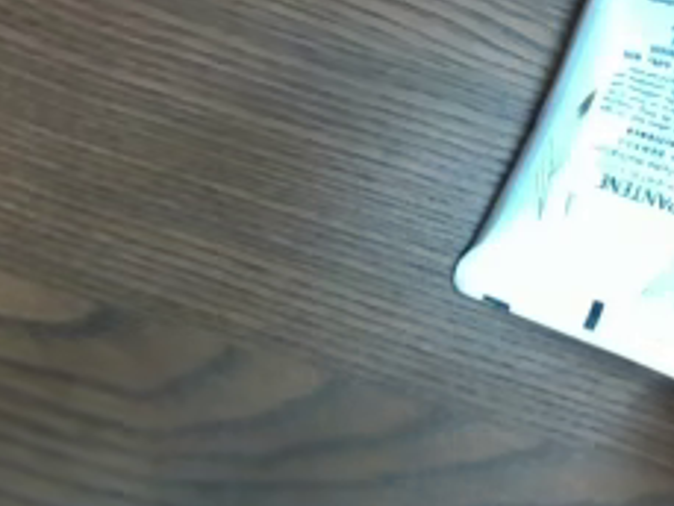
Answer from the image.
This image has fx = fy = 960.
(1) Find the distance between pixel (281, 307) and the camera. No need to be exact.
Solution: 270 mm.
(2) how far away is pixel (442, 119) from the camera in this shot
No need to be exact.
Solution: 269 mm.
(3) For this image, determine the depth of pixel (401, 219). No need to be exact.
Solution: 269 mm.
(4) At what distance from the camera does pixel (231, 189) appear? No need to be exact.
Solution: 269 mm.
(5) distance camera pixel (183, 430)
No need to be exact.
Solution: 270 mm.
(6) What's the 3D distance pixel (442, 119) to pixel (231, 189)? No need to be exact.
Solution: 62 mm.
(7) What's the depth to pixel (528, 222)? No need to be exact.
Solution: 255 mm.
